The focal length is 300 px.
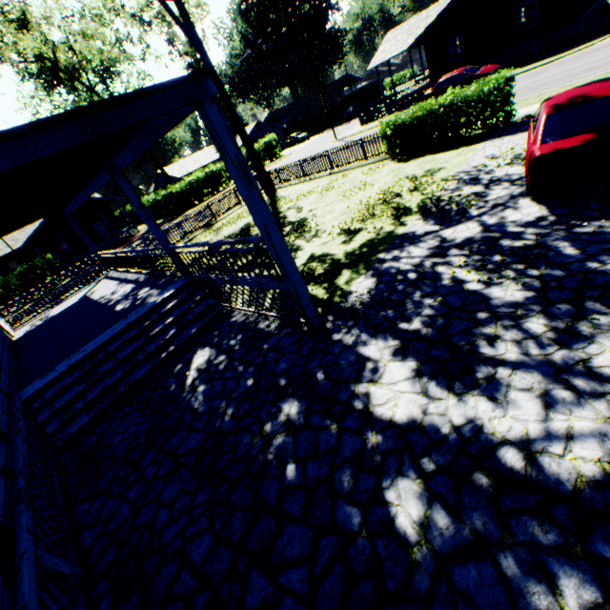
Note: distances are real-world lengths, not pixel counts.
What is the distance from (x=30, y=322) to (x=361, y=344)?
16.0m

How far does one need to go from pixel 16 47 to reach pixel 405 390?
49.5m

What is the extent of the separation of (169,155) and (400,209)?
8366 centimetres

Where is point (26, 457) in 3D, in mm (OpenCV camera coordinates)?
(-4402, 2401, 4816)

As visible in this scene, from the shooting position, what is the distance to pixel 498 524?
270 centimetres

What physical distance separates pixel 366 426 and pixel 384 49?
3880cm

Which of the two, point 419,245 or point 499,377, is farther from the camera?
point 419,245

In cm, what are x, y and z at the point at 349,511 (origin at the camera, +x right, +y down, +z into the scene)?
(47, 221, 327)

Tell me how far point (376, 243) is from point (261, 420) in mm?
5594

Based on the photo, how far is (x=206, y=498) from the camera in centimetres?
410

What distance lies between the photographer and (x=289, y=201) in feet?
56.6

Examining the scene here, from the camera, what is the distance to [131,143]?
20.9 ft

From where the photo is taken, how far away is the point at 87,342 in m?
8.24

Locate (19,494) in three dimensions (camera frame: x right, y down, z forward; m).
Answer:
(-3.75, 2.48, 4.00)

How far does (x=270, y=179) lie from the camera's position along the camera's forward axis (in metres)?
21.0

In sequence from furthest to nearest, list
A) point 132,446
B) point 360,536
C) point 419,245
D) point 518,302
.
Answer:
point 419,245 → point 132,446 → point 518,302 → point 360,536

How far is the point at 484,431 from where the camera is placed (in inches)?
132

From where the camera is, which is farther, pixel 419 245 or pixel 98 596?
pixel 419 245

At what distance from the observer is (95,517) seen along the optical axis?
4.61m

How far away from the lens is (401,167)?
13492mm

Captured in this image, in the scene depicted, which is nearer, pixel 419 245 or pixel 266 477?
pixel 266 477

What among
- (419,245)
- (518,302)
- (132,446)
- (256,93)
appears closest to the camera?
(518,302)

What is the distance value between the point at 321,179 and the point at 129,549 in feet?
60.7
